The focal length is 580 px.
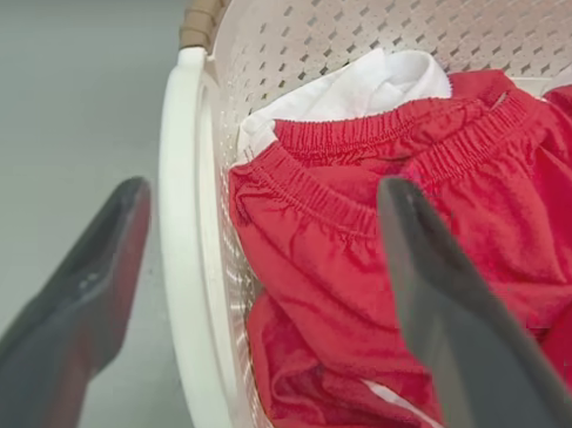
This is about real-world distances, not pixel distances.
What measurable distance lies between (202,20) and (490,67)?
0.19 metres

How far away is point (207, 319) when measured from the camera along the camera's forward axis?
154mm

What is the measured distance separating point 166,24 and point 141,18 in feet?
0.05

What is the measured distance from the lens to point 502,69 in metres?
0.31

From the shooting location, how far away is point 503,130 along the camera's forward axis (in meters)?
0.27

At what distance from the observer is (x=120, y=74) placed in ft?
1.07

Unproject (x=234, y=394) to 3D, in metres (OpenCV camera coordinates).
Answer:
(-0.014, 0.049, 0.158)

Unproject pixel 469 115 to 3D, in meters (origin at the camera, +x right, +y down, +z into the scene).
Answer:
(0.086, -0.046, 0.268)

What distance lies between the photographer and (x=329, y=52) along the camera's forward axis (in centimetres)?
27.0

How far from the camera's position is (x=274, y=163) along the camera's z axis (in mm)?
255

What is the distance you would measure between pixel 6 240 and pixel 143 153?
8.7 centimetres

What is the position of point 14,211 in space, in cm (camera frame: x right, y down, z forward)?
(-14.7, -0.1, 30.3)

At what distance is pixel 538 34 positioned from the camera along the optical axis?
287mm

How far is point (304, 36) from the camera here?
24.9 centimetres

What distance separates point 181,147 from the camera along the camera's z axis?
15.7cm

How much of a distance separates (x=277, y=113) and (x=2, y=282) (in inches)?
6.65

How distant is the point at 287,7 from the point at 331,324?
13.9 centimetres
